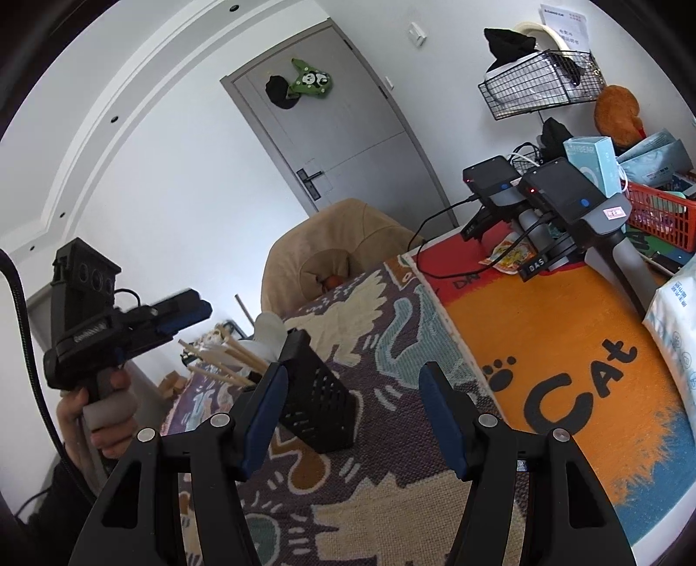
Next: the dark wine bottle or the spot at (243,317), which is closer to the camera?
no dark wine bottle in view
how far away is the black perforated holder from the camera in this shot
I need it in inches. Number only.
9.9
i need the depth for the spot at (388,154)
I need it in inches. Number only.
61.4
